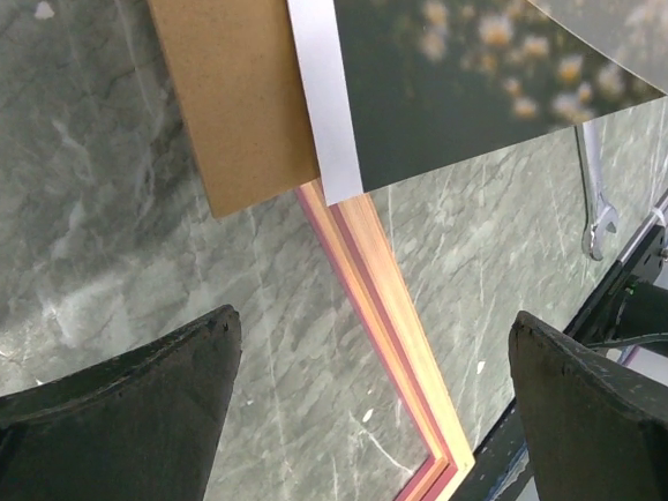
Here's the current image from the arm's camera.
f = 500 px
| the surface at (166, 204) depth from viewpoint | 7.0 in |
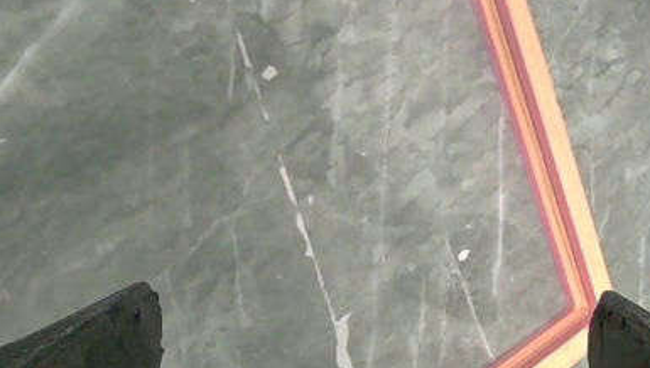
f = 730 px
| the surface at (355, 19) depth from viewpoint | 14.2 in |
